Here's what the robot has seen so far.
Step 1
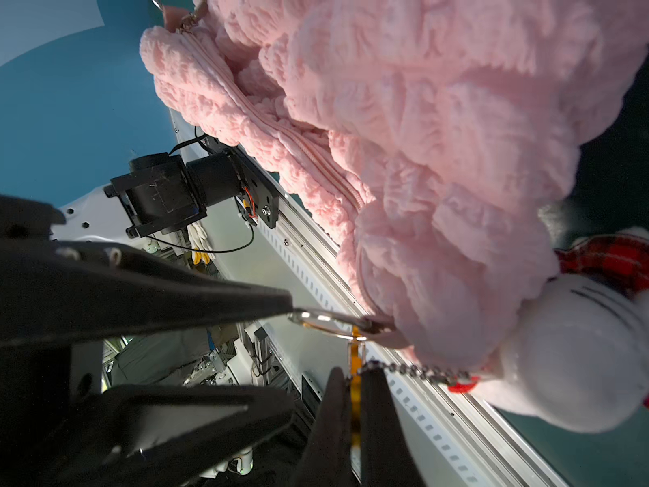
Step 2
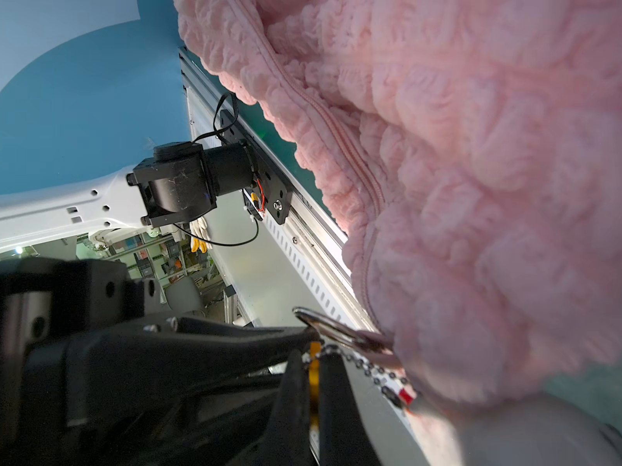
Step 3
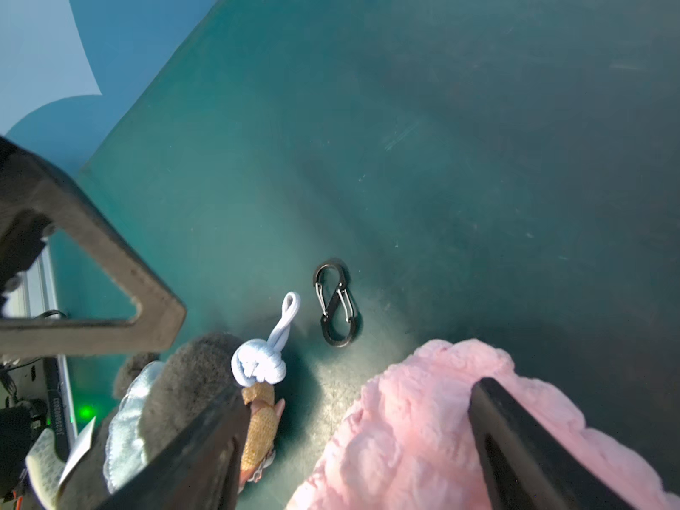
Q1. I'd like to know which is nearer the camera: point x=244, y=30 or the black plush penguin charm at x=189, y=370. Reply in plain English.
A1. Pretty sure it's the black plush penguin charm at x=189, y=370.

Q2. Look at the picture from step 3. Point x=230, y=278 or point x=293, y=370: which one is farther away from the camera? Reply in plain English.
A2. Point x=230, y=278, it's more distant.

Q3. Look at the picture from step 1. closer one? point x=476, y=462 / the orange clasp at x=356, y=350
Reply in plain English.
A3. the orange clasp at x=356, y=350

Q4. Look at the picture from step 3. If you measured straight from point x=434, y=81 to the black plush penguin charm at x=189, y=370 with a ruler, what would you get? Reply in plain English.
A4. Estimated: 224 mm.

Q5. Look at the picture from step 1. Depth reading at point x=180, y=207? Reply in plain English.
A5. About 349 mm from the camera.

